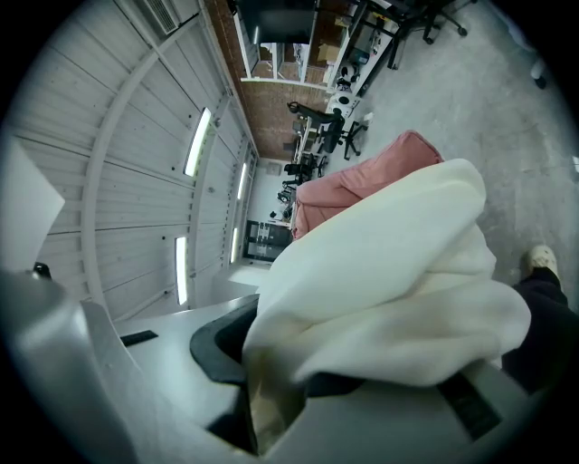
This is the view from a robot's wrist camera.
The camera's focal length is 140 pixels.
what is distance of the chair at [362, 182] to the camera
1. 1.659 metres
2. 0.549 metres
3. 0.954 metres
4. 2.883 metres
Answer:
2. 0.549 metres
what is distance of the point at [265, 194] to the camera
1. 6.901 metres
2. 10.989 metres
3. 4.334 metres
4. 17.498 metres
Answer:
3. 4.334 metres
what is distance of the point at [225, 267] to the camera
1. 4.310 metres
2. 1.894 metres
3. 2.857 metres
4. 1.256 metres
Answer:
1. 4.310 metres
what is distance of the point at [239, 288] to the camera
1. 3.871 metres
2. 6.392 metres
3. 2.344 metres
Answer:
1. 3.871 metres
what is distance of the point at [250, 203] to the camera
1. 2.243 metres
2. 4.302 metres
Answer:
2. 4.302 metres
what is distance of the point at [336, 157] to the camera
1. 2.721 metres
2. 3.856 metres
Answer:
1. 2.721 metres
